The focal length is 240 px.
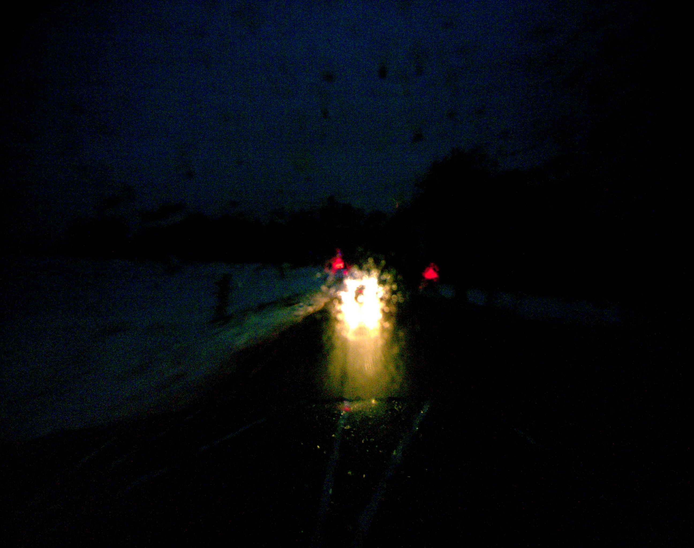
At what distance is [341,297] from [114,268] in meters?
28.3

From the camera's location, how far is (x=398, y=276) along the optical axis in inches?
2886

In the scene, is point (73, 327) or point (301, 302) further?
point (301, 302)

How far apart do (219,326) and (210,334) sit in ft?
2.14

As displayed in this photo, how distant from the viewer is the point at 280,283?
81.0 ft

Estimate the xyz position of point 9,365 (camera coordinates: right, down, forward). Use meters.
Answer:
(-5.52, 1.45, 3.97)

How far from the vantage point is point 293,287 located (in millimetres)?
21970

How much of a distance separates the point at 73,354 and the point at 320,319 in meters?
6.17

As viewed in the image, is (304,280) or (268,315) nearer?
(268,315)

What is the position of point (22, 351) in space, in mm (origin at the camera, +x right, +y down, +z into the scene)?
(-6054, 1396, 4522)

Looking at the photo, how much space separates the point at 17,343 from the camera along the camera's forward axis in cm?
476

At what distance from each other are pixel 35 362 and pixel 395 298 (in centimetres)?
1733

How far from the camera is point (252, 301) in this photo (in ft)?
41.9

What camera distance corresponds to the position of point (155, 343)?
5606 millimetres

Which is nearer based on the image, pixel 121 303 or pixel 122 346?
pixel 122 346

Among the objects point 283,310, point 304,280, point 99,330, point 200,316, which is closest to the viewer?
point 99,330

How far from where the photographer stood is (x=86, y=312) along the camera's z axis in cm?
814

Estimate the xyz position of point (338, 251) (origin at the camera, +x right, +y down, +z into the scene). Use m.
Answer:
(-1.38, -3.40, 32.28)

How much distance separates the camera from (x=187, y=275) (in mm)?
26004

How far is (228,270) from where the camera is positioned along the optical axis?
37332 mm

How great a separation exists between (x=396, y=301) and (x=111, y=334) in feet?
46.0

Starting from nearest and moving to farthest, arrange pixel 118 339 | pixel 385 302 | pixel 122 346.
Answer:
1. pixel 122 346
2. pixel 118 339
3. pixel 385 302

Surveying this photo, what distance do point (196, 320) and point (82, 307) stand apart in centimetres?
480
